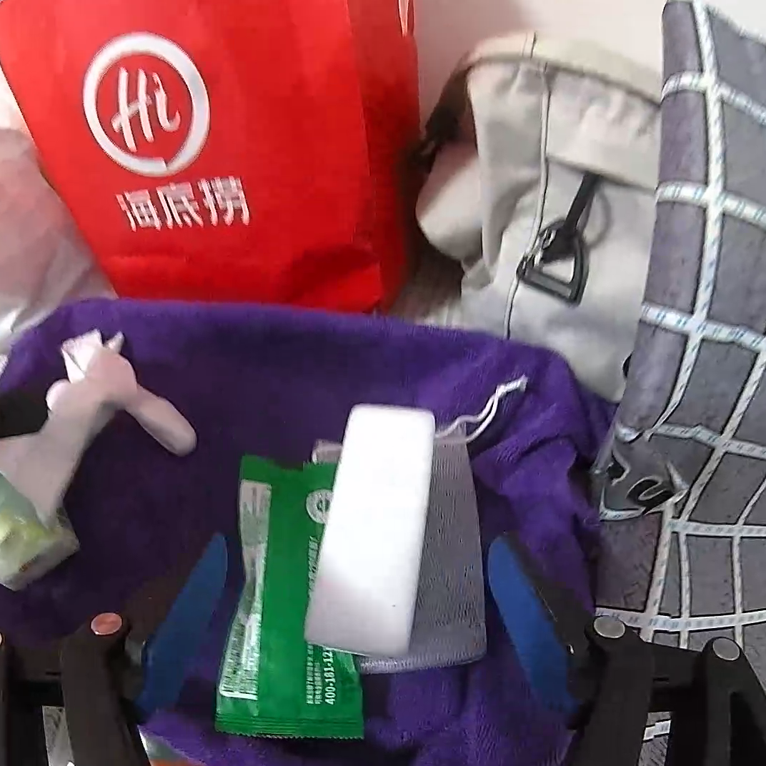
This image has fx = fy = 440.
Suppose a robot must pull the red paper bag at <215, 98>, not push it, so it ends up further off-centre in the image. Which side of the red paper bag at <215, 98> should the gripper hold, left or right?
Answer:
left
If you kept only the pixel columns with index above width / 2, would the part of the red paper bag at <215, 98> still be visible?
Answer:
no
